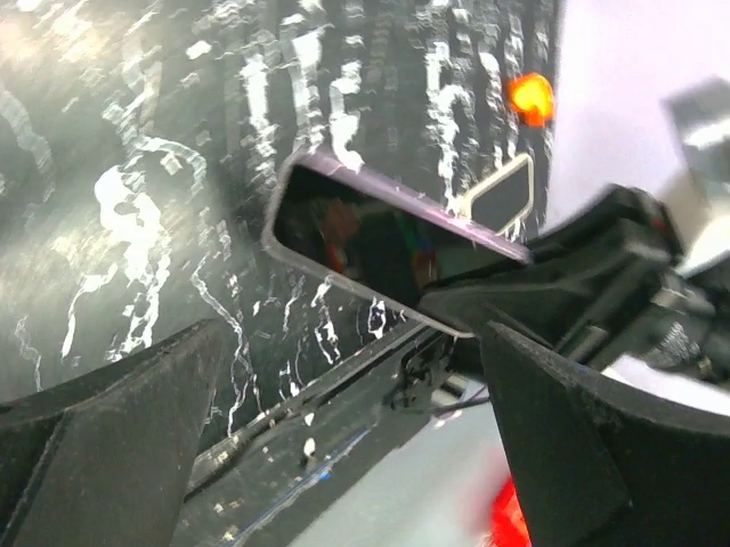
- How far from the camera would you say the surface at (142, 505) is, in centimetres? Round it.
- 9 centimetres
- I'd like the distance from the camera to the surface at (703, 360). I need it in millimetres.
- 224 millimetres
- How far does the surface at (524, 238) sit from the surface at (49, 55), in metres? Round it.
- 0.57 metres
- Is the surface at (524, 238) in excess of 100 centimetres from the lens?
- no
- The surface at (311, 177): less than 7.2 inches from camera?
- no
